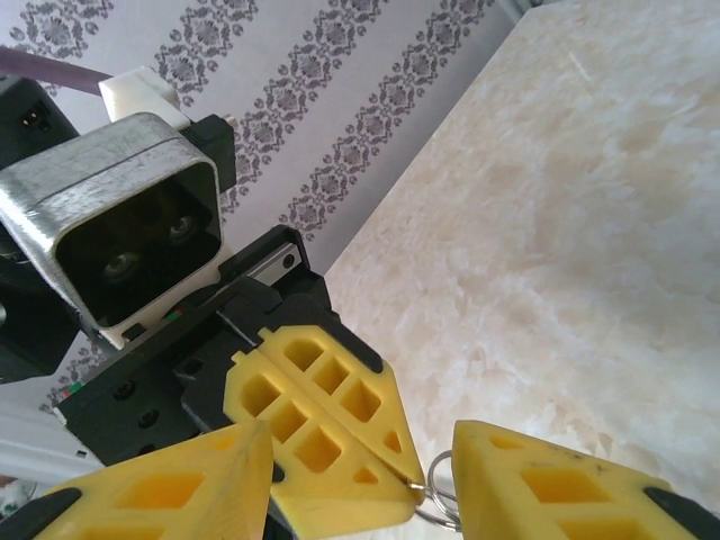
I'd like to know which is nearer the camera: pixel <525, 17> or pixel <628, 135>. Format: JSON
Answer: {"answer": "pixel <628, 135>"}
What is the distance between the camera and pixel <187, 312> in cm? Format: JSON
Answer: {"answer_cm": 14.6}
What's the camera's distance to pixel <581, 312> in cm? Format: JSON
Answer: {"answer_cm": 34.5}
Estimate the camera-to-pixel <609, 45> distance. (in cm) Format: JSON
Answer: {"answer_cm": 48.6}
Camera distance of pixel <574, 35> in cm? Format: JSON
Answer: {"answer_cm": 54.8}
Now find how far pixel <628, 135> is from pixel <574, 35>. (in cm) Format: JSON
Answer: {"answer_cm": 22.9}
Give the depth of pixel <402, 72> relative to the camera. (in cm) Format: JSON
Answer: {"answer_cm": 70.3}
